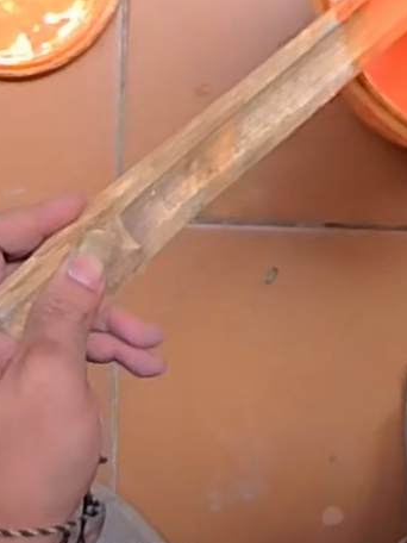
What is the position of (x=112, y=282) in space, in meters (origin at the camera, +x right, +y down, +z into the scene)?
(-0.036, 0.005, 0.304)

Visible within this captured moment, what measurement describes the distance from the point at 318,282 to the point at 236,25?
0.207 m

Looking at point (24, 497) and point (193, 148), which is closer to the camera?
point (24, 497)

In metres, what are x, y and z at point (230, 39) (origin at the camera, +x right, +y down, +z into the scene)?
(0.021, -0.178, 0.601)

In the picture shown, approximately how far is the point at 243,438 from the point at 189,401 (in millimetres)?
53

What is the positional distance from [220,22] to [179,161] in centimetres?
31.4

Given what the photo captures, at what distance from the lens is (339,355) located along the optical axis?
60.8 centimetres

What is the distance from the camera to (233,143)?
13.34 inches

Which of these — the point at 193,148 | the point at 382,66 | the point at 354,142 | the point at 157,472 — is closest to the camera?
the point at 193,148

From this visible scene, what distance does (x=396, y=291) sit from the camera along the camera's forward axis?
597 millimetres

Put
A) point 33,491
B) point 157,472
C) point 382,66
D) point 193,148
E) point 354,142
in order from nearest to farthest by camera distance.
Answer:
1. point 33,491
2. point 193,148
3. point 382,66
4. point 354,142
5. point 157,472

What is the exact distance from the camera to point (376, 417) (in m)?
0.609

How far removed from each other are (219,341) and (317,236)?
0.366 ft

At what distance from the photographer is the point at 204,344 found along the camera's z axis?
0.611 meters

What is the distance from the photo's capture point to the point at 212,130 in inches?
12.97

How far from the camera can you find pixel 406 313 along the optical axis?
59.9cm

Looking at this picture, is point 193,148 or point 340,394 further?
point 340,394

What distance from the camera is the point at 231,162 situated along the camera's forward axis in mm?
340

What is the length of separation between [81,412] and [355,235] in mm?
377

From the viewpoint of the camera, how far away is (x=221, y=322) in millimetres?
608

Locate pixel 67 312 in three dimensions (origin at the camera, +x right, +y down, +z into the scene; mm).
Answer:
(-48, 15, 273)

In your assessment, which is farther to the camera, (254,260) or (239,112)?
(254,260)

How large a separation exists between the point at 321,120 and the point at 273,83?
22.5cm
